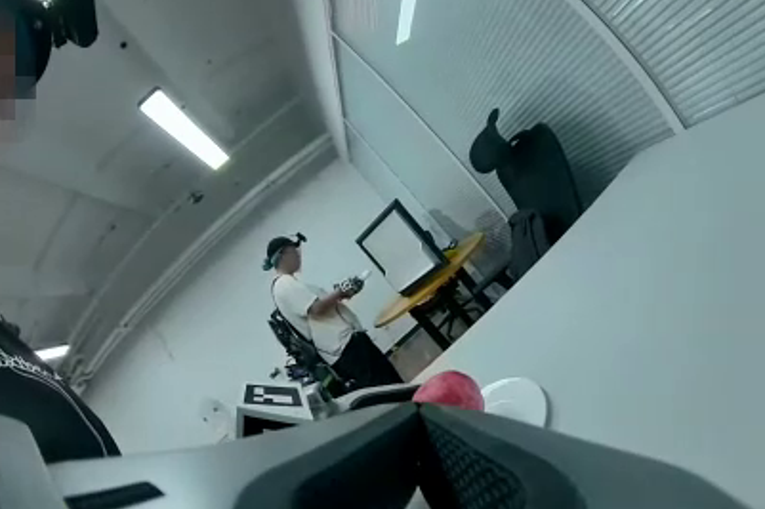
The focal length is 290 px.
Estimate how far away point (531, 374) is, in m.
0.35
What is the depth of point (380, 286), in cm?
399.0
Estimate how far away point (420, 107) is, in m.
1.55
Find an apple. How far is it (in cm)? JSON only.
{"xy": [453, 391], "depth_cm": 26.5}
